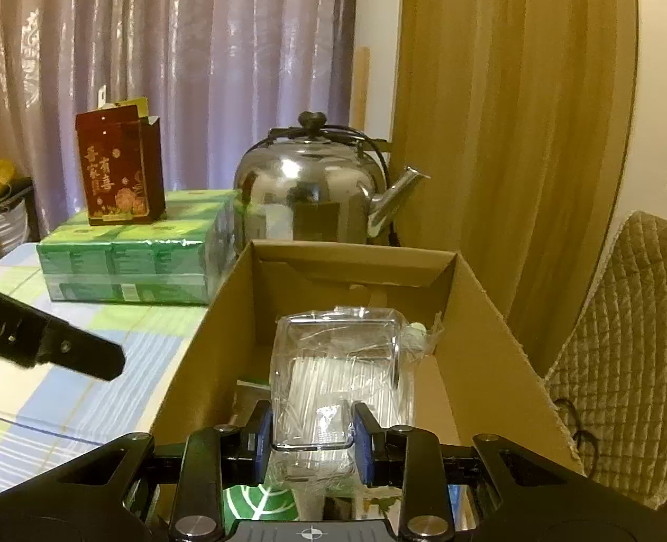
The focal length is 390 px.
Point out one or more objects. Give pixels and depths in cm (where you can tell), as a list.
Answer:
- quilted chair (656, 332)
- wooden panel (513, 110): 60.3 cm

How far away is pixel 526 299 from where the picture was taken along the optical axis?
0.773 metres

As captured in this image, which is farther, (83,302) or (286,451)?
(83,302)

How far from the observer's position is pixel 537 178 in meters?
0.659

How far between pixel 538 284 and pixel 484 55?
470 mm

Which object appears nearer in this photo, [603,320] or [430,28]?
[430,28]

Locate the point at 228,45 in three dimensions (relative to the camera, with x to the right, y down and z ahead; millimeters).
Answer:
(-366, -839, 1250)

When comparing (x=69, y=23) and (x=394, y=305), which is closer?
(x=394, y=305)

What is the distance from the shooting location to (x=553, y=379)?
0.735 metres

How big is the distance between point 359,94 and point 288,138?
460 millimetres

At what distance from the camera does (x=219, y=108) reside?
1357 millimetres

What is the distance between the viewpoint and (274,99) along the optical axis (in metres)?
1.339

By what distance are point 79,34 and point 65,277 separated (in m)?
1.299

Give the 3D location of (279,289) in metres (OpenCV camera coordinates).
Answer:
(-0.056, 0.019, 0.404)

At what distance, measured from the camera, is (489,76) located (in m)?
0.579

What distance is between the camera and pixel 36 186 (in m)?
1.328

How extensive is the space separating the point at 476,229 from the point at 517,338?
11.69 inches

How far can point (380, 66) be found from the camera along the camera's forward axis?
71.7 cm
